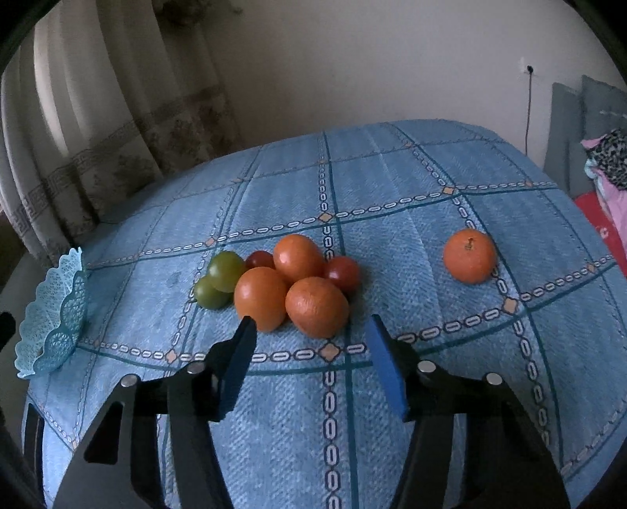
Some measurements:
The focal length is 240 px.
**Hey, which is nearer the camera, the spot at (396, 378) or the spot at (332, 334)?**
spot at (396, 378)

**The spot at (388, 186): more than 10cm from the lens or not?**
yes

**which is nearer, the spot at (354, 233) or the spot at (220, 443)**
spot at (220, 443)

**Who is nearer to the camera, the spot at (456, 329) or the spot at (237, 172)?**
spot at (456, 329)

